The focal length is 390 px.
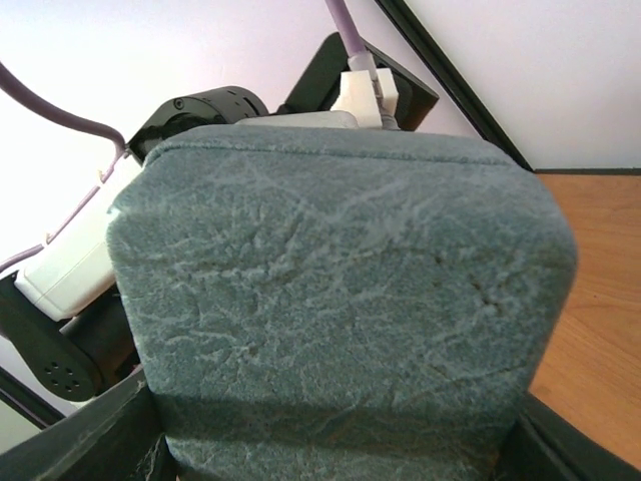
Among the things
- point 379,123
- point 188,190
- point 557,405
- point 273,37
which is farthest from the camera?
point 273,37

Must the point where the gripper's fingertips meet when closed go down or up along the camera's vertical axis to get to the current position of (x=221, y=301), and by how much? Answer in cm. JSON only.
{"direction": "up", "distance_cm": 2.3}

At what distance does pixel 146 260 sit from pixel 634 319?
441mm

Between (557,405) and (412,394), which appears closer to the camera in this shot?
(412,394)

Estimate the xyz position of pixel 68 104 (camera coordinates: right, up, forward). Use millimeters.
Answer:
(-440, 234, 678)

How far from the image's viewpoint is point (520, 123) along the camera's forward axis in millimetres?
686

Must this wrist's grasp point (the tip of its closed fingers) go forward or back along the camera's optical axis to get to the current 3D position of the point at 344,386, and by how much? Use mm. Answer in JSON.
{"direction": "back", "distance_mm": 31}

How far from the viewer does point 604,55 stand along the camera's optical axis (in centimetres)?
45.2

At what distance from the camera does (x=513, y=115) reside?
0.685 meters

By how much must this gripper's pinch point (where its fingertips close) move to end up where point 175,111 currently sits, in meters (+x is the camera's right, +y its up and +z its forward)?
(-0.082, 0.103, 0.122)

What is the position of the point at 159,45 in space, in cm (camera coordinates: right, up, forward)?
(-27.8, 33.5, 67.3)

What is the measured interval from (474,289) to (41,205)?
2.770 feet

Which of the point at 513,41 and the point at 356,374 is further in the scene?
the point at 513,41

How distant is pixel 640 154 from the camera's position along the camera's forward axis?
1.700 feet

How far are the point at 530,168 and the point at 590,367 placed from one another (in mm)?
502

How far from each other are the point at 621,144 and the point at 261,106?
53.6 cm

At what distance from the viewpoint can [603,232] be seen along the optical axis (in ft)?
1.538

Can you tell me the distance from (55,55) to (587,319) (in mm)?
860

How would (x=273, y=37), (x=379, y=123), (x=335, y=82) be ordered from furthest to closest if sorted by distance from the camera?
1. (x=273, y=37)
2. (x=335, y=82)
3. (x=379, y=123)

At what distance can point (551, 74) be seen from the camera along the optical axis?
0.540 metres

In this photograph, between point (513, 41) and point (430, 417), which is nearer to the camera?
point (430, 417)

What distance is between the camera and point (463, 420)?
6.6 cm

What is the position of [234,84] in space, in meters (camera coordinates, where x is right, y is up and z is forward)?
(-0.154, 0.277, 0.704)

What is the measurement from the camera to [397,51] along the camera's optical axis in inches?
28.54

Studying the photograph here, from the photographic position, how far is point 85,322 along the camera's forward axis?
33.5cm

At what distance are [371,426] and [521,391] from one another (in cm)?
2.6

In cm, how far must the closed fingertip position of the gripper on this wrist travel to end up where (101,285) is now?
27.4
